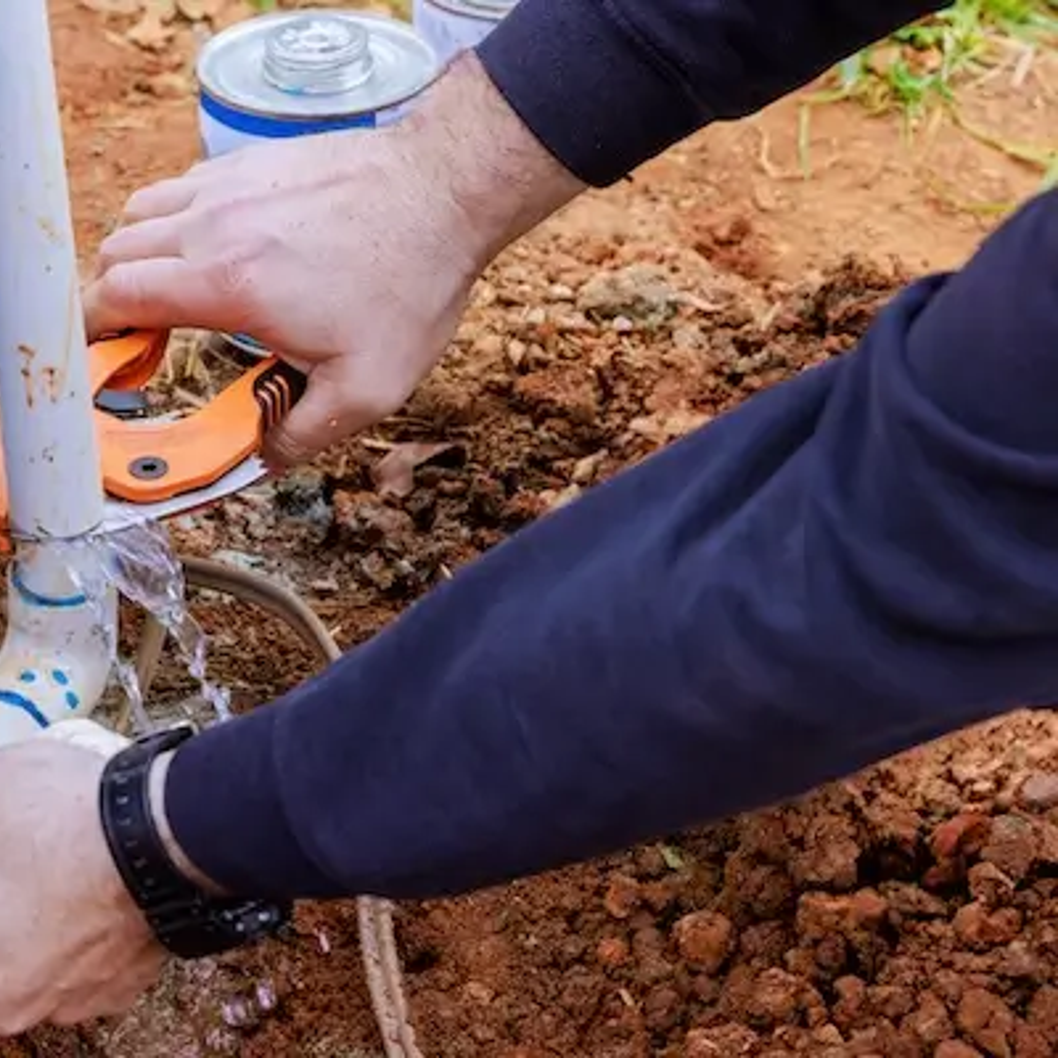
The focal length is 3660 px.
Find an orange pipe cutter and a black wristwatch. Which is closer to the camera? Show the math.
Orange pipe cutter: pixel (165, 445), depth ≈ 154.8 cm
Black wristwatch: pixel (157, 868), depth ≈ 130.4 cm
Depths: 130.4 < 154.8
Closer to the camera: black wristwatch
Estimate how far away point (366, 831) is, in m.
1.251
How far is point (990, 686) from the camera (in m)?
1.176
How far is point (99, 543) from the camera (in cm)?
153.8
